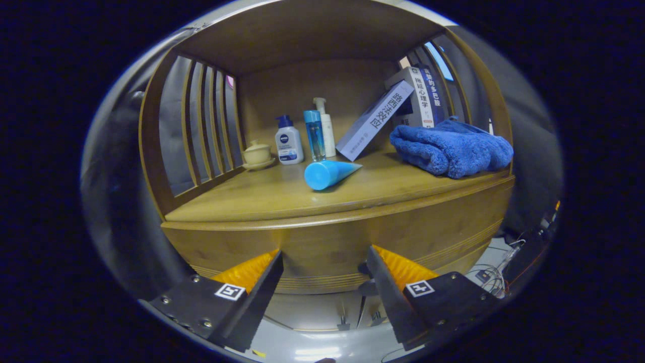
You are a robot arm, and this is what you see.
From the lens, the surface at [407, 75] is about 26 cm away.
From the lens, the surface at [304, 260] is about 15 cm away.
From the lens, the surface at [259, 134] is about 45 cm away.
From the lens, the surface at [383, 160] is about 30 cm away.
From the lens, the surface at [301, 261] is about 15 cm away.
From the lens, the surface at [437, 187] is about 15 cm away.
